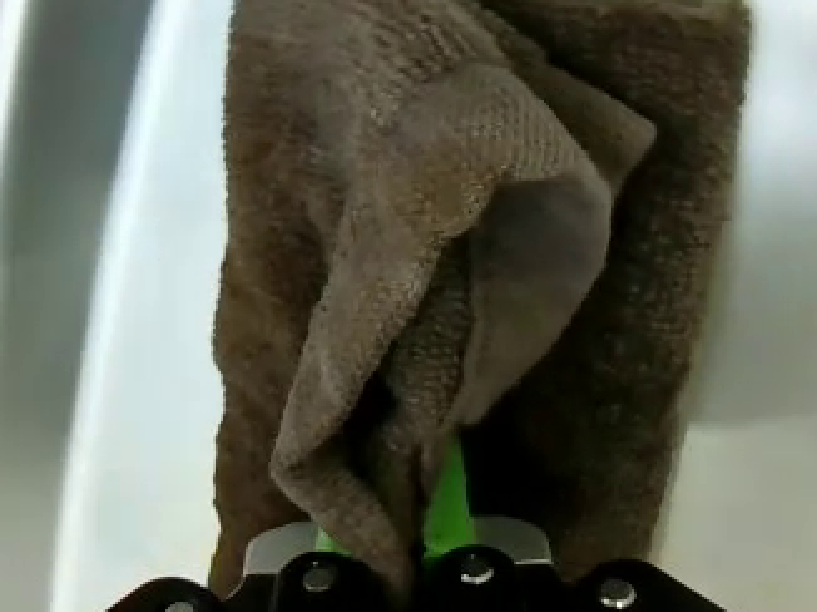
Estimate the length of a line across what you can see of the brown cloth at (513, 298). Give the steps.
True size ≈ 7.3 cm
Endpoints: (223, 263), (701, 321)
Apparent size = √((701 - 223)² + (321 - 263)²) = 482 px
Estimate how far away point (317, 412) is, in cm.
10.8
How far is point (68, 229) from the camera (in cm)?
17.2
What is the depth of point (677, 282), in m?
0.131
